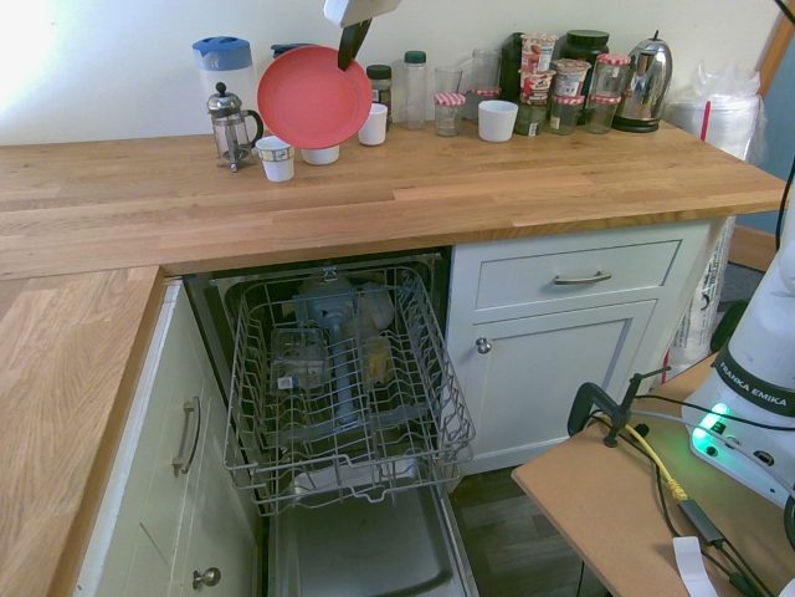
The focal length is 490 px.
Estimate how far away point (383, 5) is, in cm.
80.9
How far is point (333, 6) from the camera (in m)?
0.718
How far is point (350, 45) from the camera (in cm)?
82.9
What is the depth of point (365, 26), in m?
0.822
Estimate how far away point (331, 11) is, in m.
0.723
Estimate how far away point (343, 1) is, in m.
0.708
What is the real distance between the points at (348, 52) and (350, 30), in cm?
3.9
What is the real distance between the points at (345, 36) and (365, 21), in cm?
4.1
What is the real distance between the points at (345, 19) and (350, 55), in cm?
11.3
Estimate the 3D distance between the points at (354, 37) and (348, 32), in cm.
1.3
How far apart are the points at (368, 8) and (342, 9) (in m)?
0.074
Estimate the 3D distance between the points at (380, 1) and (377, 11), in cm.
1.6
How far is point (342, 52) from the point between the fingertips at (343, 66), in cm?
2.8
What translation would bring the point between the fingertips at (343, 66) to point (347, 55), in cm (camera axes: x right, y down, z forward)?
1.0, -0.6, -2.8
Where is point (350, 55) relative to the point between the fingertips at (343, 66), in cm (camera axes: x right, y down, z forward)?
1.6, -0.6, -2.9
